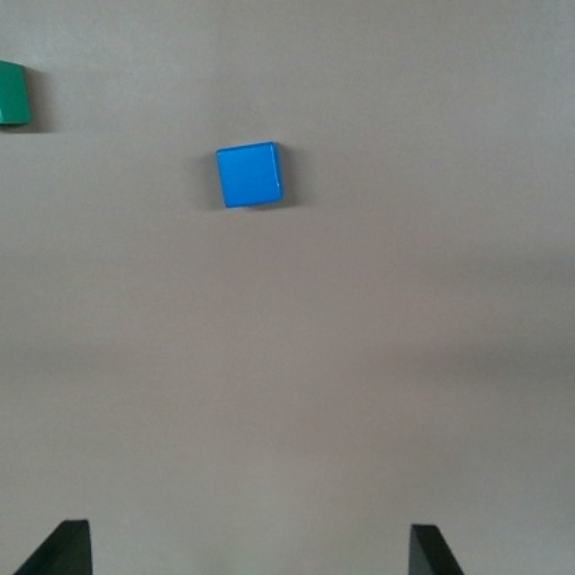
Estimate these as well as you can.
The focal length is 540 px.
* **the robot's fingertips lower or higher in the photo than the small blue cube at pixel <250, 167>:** lower
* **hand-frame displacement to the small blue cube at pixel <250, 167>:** 2 cm to the left, 17 cm up, 32 cm forward
